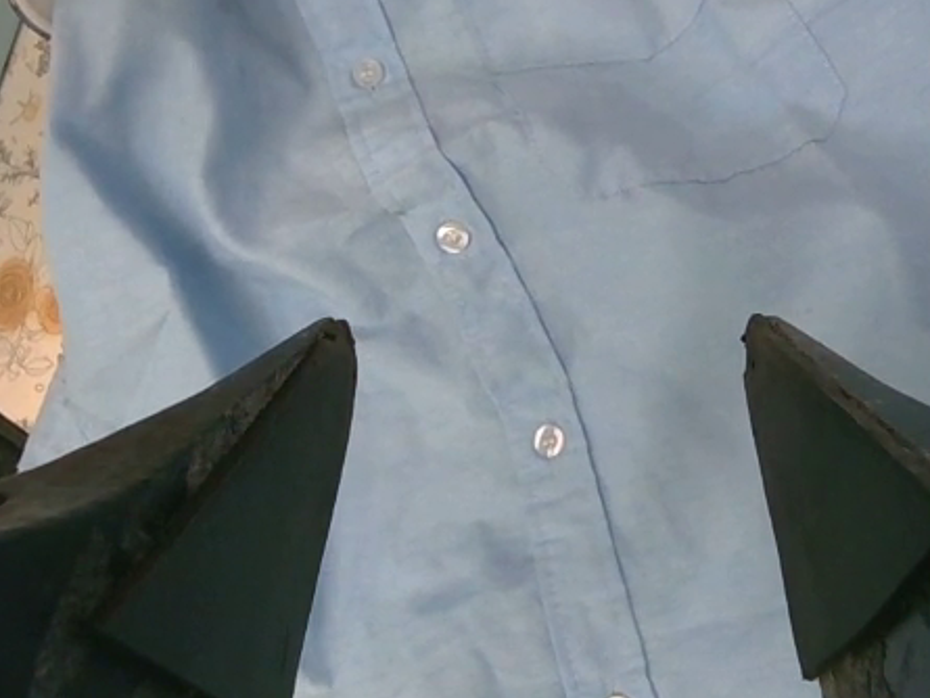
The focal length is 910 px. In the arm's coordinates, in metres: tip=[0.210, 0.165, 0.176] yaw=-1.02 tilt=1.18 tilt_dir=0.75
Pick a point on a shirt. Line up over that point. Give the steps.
Shirt: at (607, 70)
Where the gripper would land: (770, 404)
Offset right in the picture: about -0.052 m
Offset up in the picture: about 0.126 m
Picture right, in the arm's axes = (cos(yaw), sin(yaw)) = (cos(-1.02), sin(-1.02)) = (0.523, -0.852)
Picture up, in the arm's axes = (-sin(yaw), cos(yaw)) = (0.852, 0.523)
Move = offset right * picture right + offset up * picture up = -0.052 * (0.523, -0.852) + 0.126 * (0.852, 0.523) = (0.080, 0.110) m
New position = tip + move = (0.210, 0.165) + (0.080, 0.110) = (0.290, 0.275) m
Distance to move = sqrt(0.080^2 + 0.110^2) = 0.136 m
Lined up before the move (within 0.02 m)? 0.136 >= 0.02, so no
